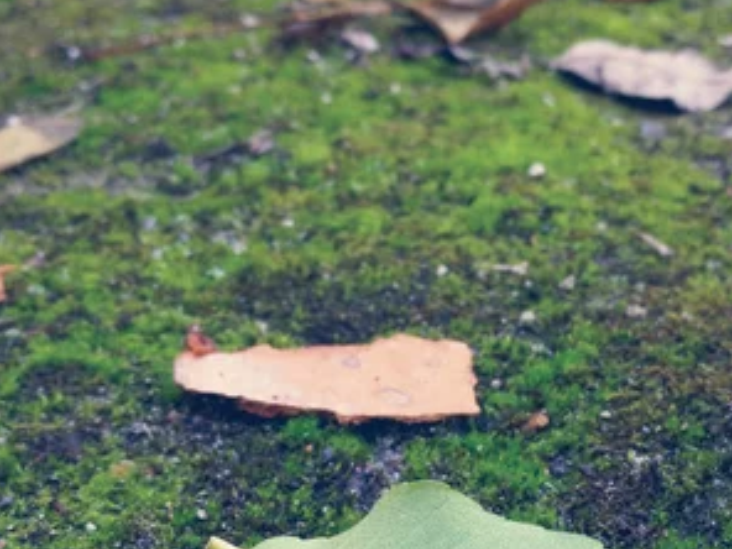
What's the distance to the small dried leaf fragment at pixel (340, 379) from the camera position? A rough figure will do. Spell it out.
Twenty-three centimetres.
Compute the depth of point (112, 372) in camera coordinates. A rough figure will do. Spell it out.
Twenty-four centimetres.
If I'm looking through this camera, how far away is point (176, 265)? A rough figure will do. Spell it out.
Twenty-six centimetres.
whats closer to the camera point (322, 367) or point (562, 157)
Point (322, 367).
